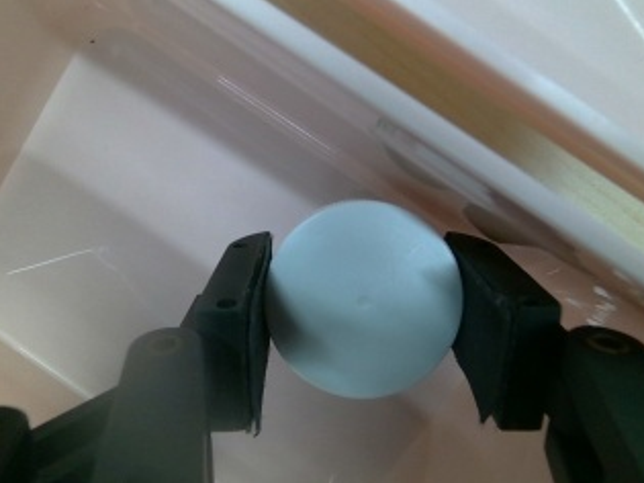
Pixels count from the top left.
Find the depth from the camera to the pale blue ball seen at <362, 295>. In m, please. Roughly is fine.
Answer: 0.09 m.
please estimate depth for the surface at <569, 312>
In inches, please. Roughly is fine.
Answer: 7 in.
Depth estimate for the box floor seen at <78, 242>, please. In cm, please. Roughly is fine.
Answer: 19 cm.
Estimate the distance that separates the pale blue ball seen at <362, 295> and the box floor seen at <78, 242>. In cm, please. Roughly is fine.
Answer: 15 cm.
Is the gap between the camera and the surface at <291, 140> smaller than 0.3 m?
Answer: Yes.
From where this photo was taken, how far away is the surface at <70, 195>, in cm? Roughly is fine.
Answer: 18 cm.
